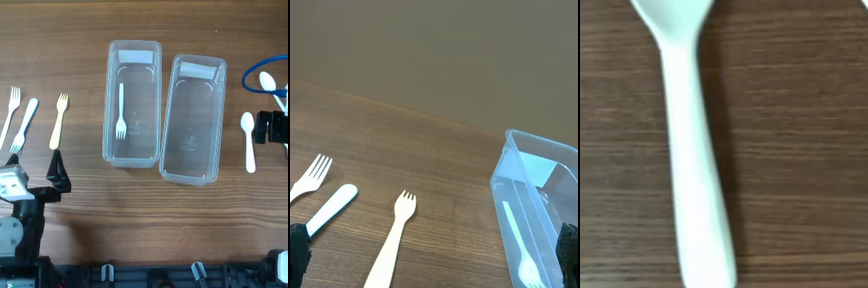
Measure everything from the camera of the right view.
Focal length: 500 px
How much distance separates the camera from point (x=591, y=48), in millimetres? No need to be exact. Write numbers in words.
One hundred eighty-seven millimetres
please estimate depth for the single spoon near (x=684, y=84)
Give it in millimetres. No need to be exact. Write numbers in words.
One hundred seventy-five millimetres
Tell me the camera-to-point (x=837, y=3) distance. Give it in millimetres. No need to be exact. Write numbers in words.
One hundred sixty-nine millimetres
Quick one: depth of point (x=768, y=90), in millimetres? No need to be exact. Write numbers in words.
One hundred eighty-two millimetres
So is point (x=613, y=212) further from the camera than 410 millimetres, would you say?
No
